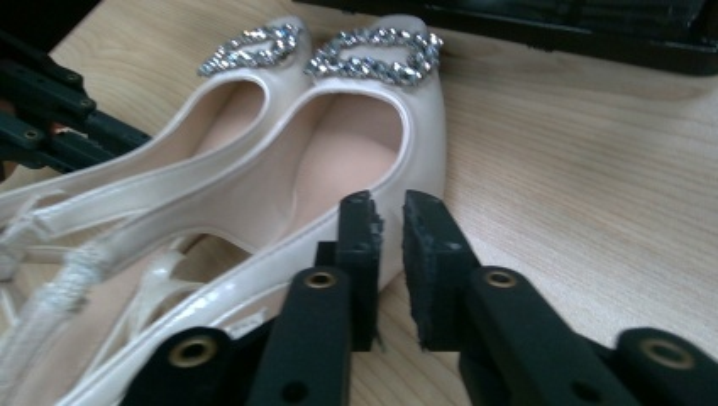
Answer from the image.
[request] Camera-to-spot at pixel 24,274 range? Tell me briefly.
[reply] It's about 24.8 cm away.
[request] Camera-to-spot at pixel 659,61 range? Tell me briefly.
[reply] It's about 15.0 cm away.
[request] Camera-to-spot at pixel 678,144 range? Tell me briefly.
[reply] It's about 13.8 cm away.
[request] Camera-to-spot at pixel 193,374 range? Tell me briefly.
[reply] It's about 5.2 cm away.
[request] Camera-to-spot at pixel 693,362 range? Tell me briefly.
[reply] It's about 5.3 cm away.
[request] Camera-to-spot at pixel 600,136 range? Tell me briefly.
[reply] It's about 15.0 cm away.
